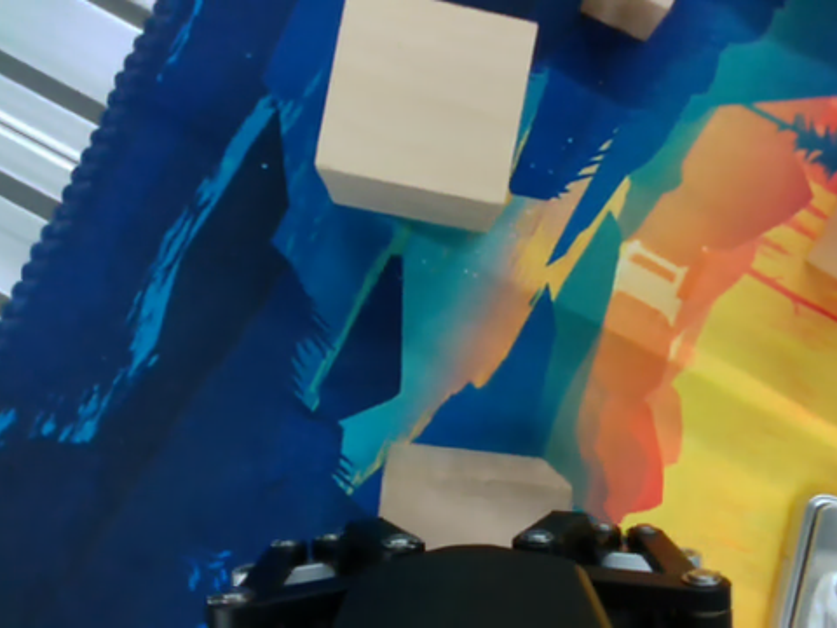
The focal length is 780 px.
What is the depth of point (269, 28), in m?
0.303
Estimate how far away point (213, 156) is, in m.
0.301
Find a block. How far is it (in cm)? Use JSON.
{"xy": [429, 67], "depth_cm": 24.8}
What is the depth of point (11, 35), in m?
0.296
